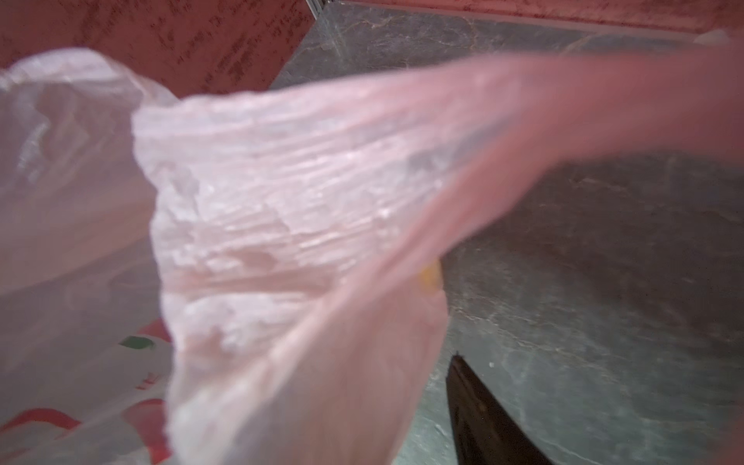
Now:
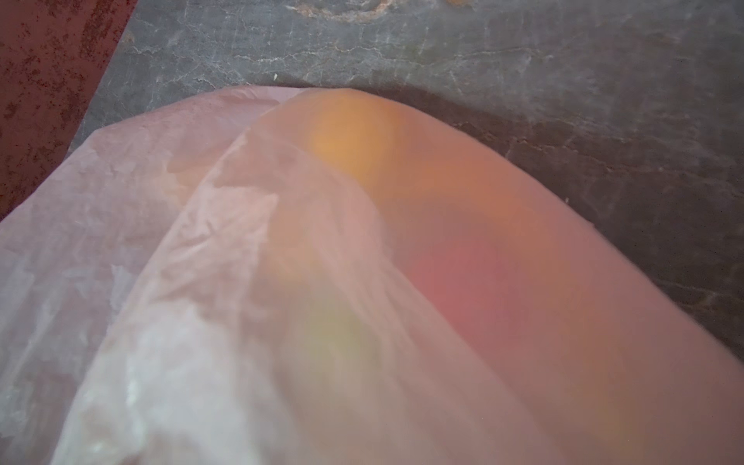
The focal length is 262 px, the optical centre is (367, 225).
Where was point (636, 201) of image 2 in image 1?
[541, 374]
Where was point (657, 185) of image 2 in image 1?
[556, 362]
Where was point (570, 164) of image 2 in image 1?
[493, 334]
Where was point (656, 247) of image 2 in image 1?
[558, 417]
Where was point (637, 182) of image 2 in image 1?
[542, 358]
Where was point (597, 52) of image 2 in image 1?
[510, 252]
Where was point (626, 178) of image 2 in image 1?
[534, 353]
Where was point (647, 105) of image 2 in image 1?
[545, 297]
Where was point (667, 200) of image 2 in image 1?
[564, 377]
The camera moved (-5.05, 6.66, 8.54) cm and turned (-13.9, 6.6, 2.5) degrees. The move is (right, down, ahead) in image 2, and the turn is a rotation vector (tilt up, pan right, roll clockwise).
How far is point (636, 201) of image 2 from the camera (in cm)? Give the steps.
Match in image 1: (541, 374)
Lens distortion: small, but non-square pixels can throw off triangulation
Depth by eye: about 16.6 cm
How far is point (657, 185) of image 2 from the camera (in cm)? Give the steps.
Match in image 1: (556, 362)
Lens distortion: small, but non-square pixels can throw off triangulation
Depth by eye: about 16.4 cm
